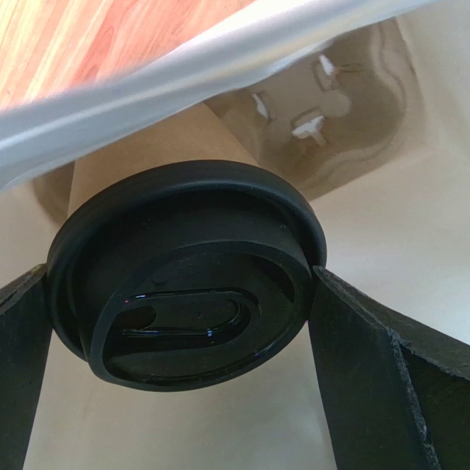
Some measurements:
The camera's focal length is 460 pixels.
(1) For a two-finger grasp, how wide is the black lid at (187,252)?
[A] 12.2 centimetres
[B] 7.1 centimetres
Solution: B
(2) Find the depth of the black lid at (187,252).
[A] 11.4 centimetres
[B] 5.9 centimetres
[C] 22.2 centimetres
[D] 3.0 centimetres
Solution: A
